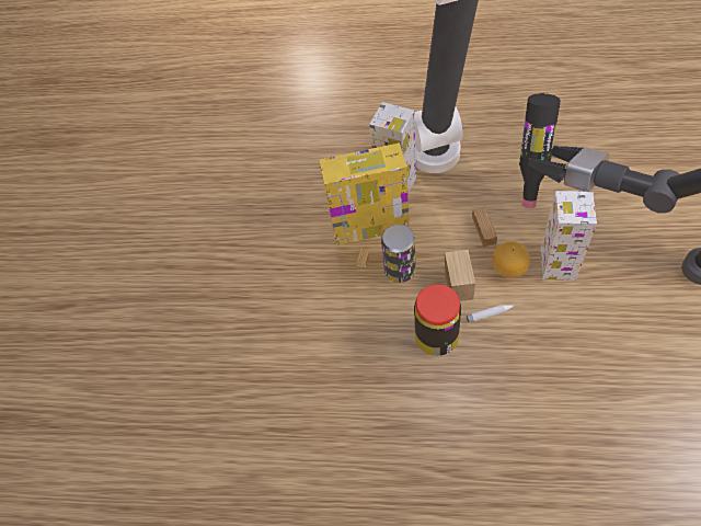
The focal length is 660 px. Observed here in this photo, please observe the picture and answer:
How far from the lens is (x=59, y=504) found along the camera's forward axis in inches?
46.71

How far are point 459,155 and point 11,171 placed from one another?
3.617ft

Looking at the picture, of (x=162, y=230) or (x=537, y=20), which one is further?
(x=537, y=20)

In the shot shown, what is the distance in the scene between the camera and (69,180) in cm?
161.0

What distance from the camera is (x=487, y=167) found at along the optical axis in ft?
4.935

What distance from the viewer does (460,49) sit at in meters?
1.156

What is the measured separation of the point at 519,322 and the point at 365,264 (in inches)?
13.13

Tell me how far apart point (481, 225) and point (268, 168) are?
0.523 metres

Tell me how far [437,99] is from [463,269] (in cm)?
33.8

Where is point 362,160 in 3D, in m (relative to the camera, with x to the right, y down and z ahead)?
(0.022, -0.198, 1.275)

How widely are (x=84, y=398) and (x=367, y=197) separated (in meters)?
0.681

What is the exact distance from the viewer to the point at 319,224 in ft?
4.805

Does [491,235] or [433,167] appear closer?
[491,235]

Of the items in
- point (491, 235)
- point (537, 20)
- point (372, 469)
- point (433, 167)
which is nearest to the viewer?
point (372, 469)

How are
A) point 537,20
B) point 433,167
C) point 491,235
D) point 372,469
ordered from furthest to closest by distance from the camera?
point 537,20
point 433,167
point 491,235
point 372,469

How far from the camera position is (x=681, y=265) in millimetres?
1315

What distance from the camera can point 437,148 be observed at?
1.471 m

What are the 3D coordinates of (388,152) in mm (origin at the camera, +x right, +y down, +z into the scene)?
(73, -213, 1279)

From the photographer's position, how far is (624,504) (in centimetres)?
109.4

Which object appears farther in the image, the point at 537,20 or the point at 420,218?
the point at 537,20

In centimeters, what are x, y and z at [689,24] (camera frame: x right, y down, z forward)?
(86.7, -60.9, 168.8)

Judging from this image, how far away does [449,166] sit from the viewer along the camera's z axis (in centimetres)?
149.6

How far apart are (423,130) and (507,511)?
77.2 cm
